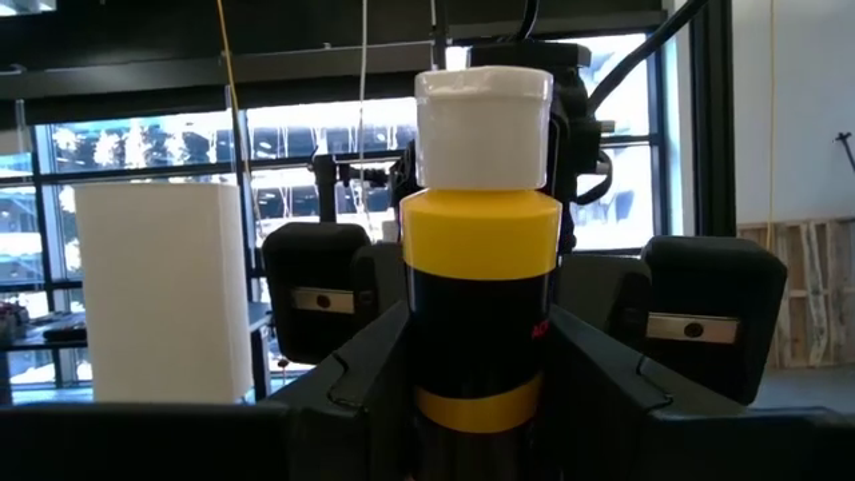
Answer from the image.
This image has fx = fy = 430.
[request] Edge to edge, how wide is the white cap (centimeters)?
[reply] 2.4cm
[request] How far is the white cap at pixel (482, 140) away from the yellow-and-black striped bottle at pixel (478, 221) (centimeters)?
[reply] 1.4cm
